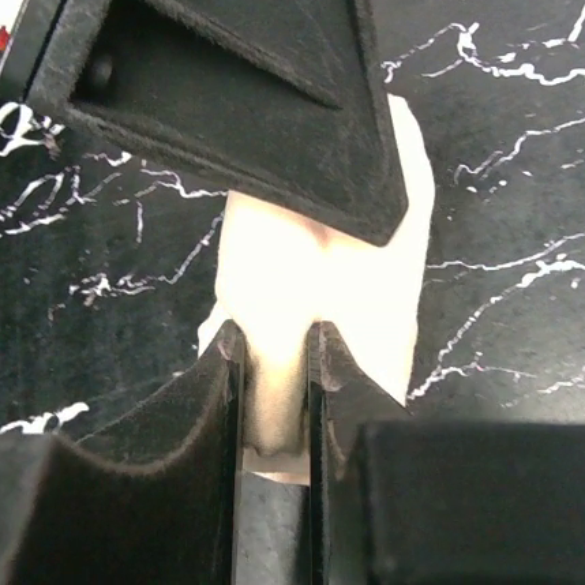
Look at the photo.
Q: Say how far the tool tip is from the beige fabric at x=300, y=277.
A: Approximately 1.9 centimetres
